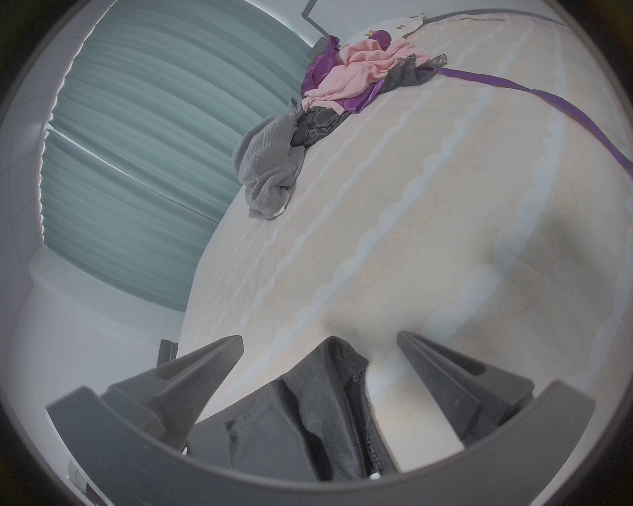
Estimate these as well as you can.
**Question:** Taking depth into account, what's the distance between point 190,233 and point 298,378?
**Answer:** It's about 184 cm.

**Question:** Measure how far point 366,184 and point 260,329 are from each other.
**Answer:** My estimate is 20 cm.

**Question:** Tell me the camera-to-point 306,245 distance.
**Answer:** About 19 cm from the camera.

